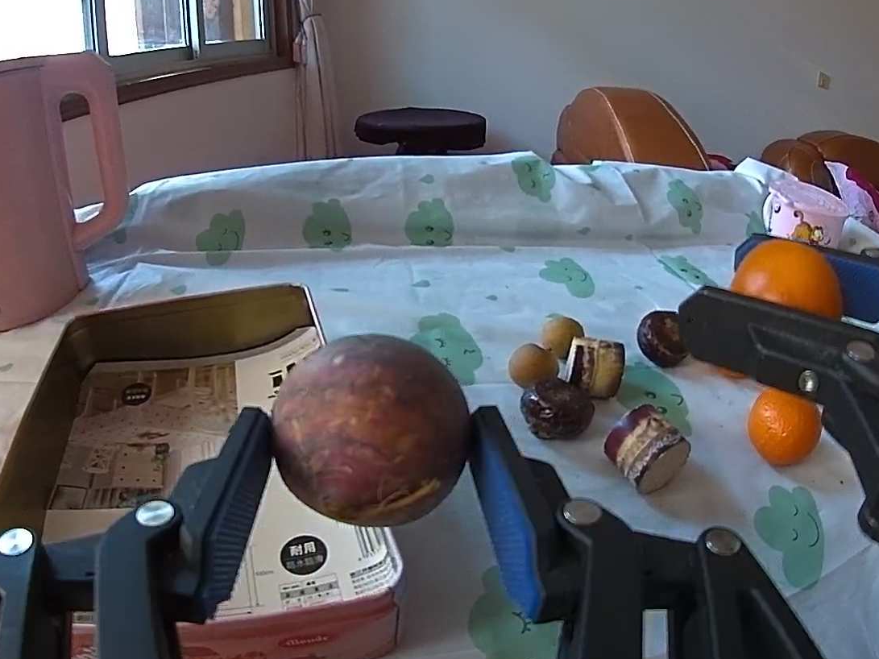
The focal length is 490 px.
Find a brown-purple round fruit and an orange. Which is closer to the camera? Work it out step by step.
Brown-purple round fruit: at (371, 416), depth ≈ 9.9 cm
Orange: at (783, 427), depth ≈ 17.5 cm
Comparison: 9.9 < 17.5
Answer: brown-purple round fruit
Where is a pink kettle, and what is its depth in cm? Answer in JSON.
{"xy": [9, 234], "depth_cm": 31.0}
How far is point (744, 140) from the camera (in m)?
2.04
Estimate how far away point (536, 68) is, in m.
2.23
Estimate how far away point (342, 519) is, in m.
0.10
